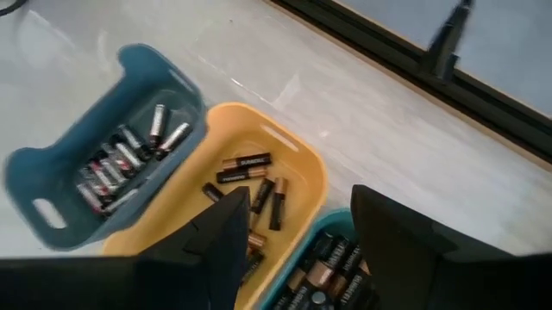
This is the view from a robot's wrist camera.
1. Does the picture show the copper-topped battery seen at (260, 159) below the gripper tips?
no
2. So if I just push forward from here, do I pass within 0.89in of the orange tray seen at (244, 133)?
no
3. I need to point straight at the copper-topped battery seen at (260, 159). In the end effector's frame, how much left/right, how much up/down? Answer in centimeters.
2.3cm to the left, 3.2cm down
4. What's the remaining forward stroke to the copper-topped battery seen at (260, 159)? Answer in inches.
around 4.9in
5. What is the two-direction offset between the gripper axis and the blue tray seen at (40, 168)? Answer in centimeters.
20.7cm to the left, 3.7cm down
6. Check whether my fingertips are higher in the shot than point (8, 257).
yes
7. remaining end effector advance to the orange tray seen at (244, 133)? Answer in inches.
around 5.2in
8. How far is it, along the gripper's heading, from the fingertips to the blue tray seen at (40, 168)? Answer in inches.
around 4.6in
